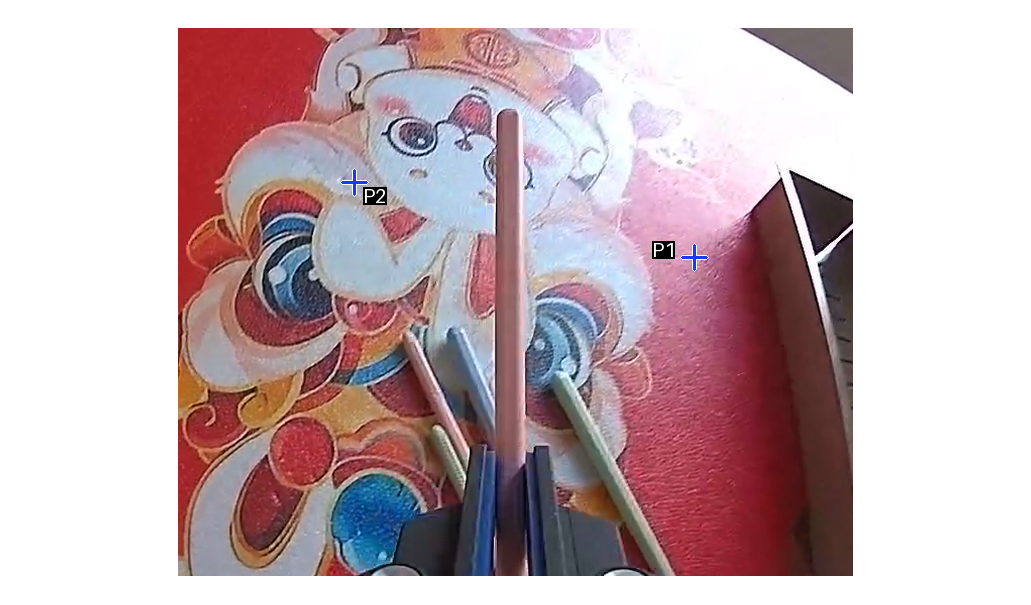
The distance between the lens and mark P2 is 283 mm.
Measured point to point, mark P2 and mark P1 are 188 mm apart.
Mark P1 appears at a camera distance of 341 mm.
